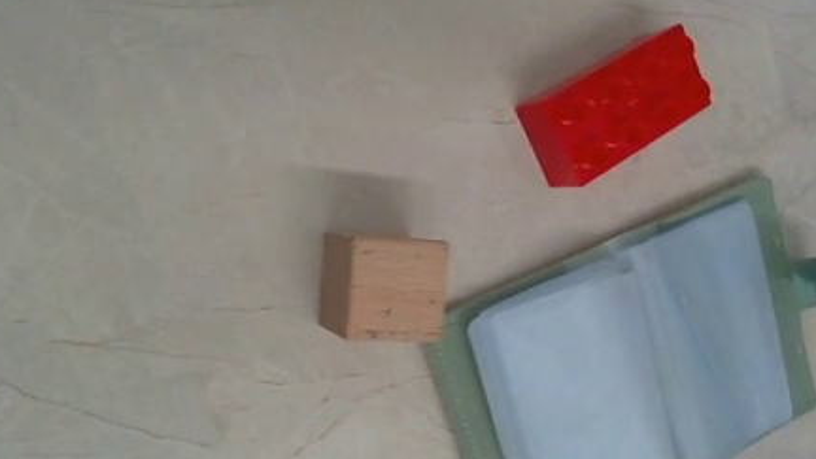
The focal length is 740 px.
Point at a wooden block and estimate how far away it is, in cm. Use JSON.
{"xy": [382, 282], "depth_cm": 21.1}
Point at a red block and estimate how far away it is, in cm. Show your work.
Pixel: (609, 112)
Edges: (537, 152), (698, 68)
Size in the image = sqrt((698 - 537)**2 + (152 - 68)**2) = 182 px
Actual size ~ 6.5 cm
Distance = focal length * actual size / size in the image = 740 * 6.5 / 182 = 26.4 cm
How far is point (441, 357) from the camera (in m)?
0.249
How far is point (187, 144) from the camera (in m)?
0.216
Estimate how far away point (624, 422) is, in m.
0.271
